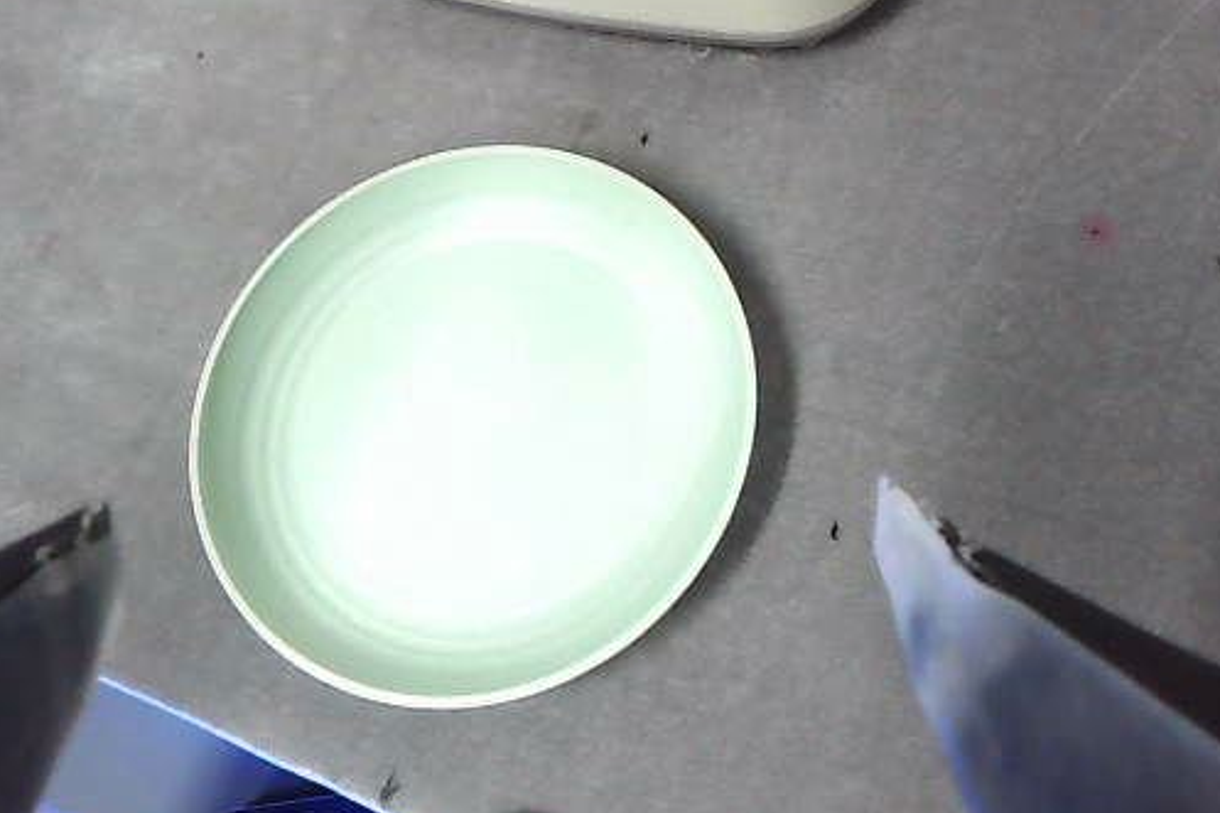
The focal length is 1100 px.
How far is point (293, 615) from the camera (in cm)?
36.6
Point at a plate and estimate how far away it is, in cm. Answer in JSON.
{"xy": [477, 396], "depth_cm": 39.5}
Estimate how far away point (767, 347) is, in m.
0.378
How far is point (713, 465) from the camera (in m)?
0.353
